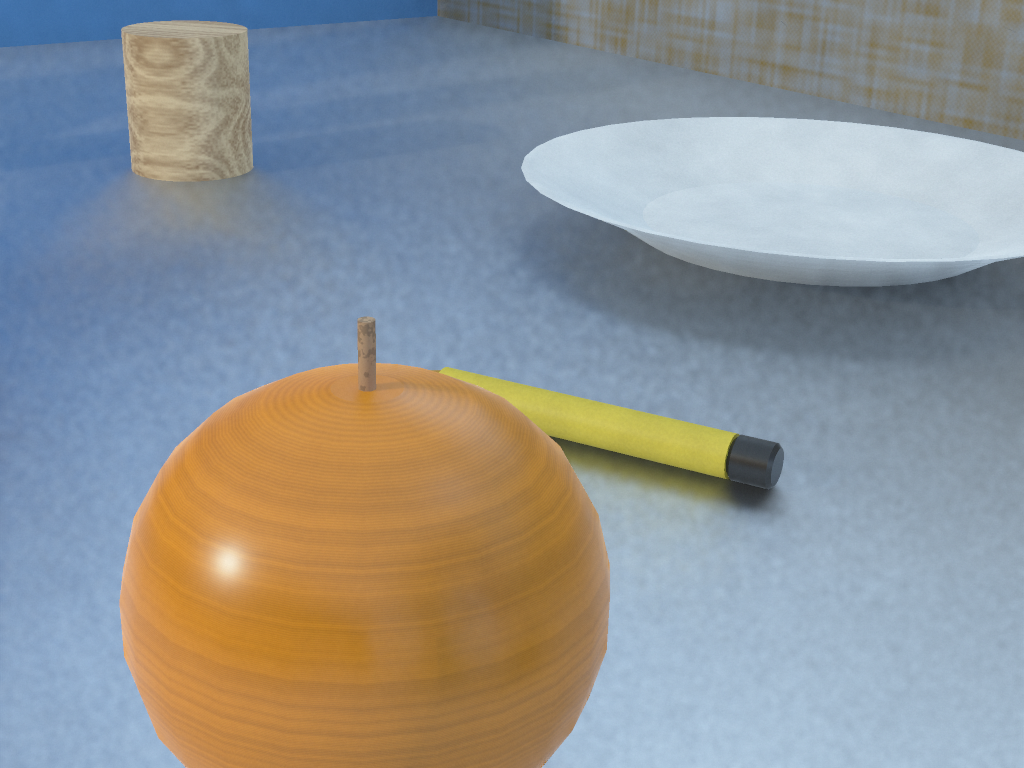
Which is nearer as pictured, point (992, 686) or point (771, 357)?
point (992, 686)

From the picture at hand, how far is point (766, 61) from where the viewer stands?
80.6 centimetres

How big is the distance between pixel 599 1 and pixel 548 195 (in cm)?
47.1

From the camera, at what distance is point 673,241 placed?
44.2 cm

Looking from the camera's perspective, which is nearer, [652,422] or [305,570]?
[305,570]

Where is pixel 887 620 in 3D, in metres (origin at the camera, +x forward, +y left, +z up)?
(0.268, -0.072, -0.045)

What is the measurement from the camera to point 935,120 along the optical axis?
725 millimetres

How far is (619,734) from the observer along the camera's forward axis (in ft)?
0.76

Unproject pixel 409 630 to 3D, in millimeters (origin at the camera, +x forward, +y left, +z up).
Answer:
(174, 13, -31)

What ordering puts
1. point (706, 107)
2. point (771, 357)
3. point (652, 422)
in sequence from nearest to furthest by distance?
point (652, 422)
point (771, 357)
point (706, 107)

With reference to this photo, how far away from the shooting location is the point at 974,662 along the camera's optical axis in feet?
0.84

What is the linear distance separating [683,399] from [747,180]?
231mm

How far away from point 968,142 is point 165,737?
1.554ft

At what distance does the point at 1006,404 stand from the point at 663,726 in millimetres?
180

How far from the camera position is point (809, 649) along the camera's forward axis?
258mm

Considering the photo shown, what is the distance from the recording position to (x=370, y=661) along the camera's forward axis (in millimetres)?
173

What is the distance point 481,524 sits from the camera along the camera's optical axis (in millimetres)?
181
